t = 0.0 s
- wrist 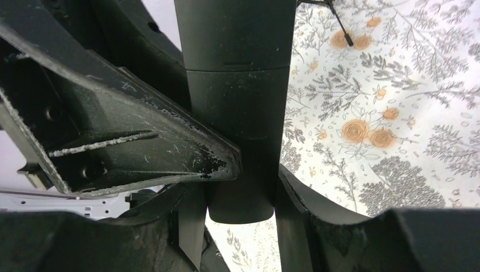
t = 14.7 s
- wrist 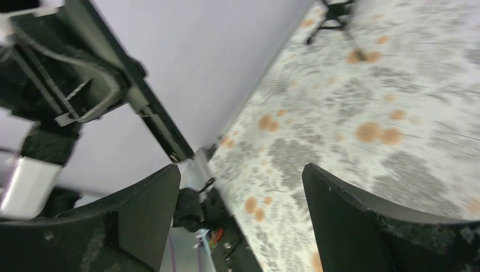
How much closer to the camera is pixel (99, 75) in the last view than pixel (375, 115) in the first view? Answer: 182 millimetres
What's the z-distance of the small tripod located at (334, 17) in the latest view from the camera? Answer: 510 millimetres
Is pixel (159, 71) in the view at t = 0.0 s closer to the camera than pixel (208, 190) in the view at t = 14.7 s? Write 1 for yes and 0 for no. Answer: 1
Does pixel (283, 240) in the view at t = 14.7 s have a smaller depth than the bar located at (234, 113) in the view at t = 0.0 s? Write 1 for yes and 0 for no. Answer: 0
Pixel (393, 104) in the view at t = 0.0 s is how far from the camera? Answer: 361 millimetres
